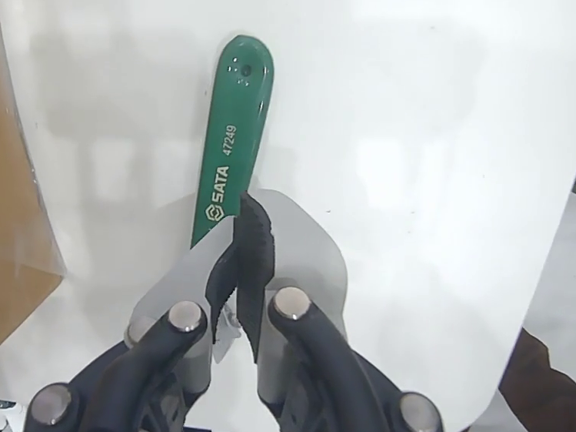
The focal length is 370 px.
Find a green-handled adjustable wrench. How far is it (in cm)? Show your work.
Location: (244, 71)
Edge pixels: (205, 138), (258, 147)
Span in pixels = sqrt((258 - 205)^2 + (147 - 138)^2) = 54 px
Real span: about 2.0 cm
Depth = focal length * real span / span in pixels = 370 * 2.0 / 54 = 13.7 cm
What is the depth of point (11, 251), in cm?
15.0
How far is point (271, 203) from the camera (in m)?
0.120
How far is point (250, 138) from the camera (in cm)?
14.0
